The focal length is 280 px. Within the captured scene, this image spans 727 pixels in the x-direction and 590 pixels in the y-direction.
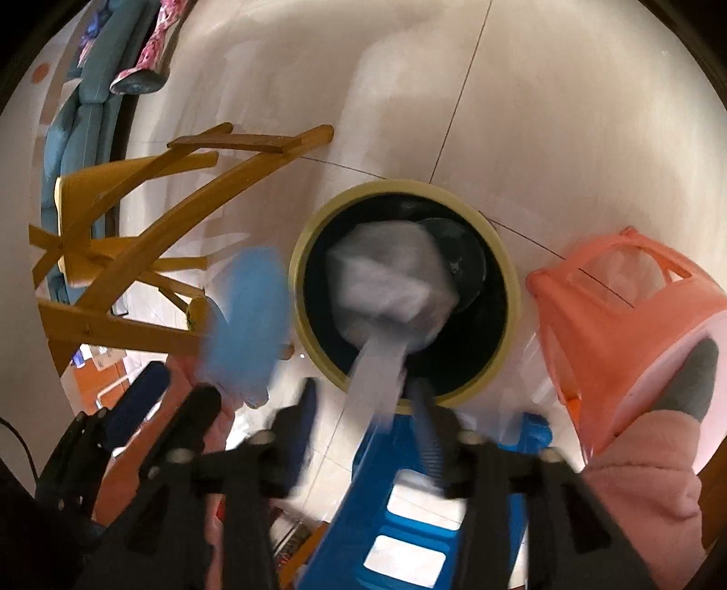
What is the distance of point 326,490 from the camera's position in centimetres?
84.7

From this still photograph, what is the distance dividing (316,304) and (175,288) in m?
0.595

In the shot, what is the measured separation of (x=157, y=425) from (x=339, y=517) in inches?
11.81

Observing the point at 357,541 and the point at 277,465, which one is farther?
the point at 357,541

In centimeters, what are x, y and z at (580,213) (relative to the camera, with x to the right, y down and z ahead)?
(34.1, -15.6, 32.0)

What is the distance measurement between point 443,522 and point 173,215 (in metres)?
0.993

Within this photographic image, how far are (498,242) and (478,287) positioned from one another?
10.22 inches

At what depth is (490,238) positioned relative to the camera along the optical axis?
18.7 centimetres

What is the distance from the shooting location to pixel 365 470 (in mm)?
389

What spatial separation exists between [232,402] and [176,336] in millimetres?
152

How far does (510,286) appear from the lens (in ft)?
0.622

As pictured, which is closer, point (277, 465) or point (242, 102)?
point (277, 465)

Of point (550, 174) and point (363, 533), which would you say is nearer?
point (363, 533)

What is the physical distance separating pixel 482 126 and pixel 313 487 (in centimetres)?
114.4

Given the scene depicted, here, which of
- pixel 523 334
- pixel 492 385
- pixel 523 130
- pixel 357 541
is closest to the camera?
pixel 357 541

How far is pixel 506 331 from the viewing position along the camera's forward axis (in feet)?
0.662

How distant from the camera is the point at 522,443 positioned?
1.372 feet

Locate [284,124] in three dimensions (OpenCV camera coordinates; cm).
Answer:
(-17.2, -40.7, 48.4)

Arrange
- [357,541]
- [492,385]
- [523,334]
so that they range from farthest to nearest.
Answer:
[492,385], [523,334], [357,541]

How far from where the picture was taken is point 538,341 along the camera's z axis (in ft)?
1.371

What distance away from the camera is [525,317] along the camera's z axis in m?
0.416

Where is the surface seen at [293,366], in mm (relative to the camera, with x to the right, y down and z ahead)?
(-179, 138, 683)

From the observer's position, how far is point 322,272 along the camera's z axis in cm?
31.8
